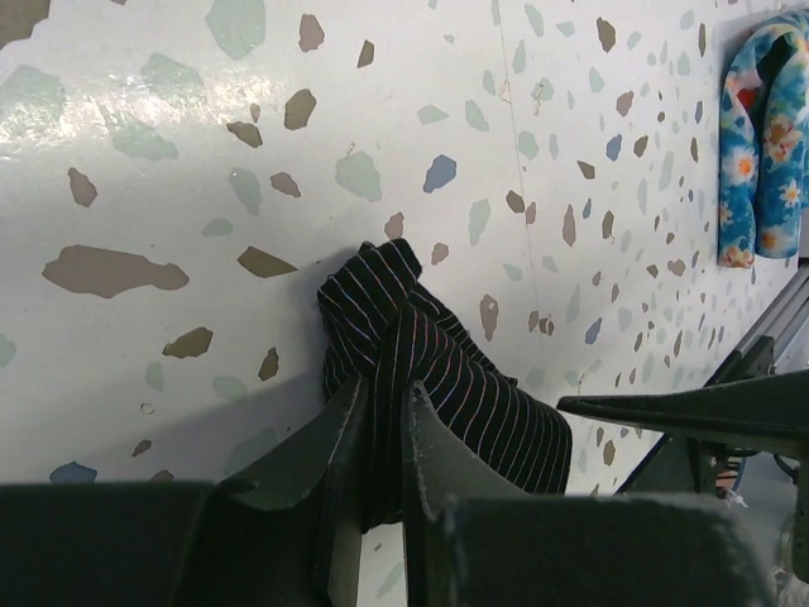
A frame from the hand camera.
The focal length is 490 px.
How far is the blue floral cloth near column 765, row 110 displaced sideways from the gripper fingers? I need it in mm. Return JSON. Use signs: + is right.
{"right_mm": 272}
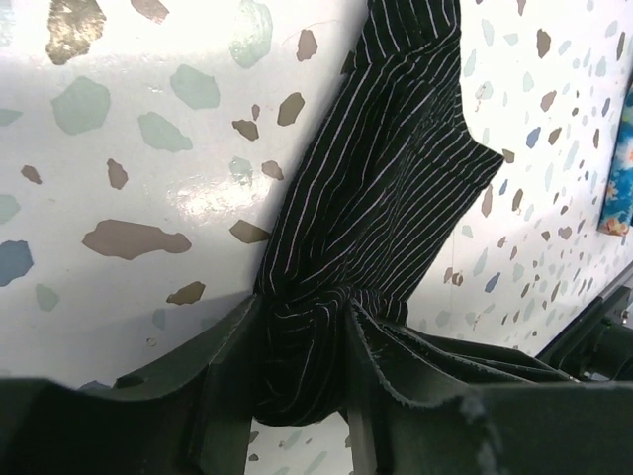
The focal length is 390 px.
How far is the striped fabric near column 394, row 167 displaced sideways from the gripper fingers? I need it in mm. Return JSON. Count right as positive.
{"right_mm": 36}
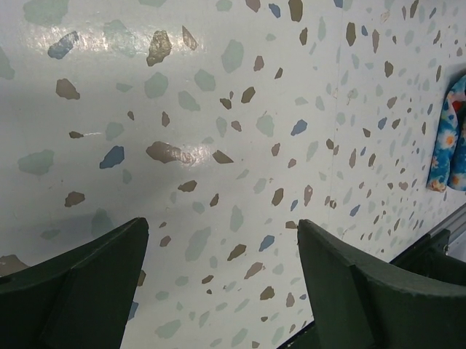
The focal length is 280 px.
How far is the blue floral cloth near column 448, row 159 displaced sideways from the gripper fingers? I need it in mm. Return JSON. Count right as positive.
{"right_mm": 319}
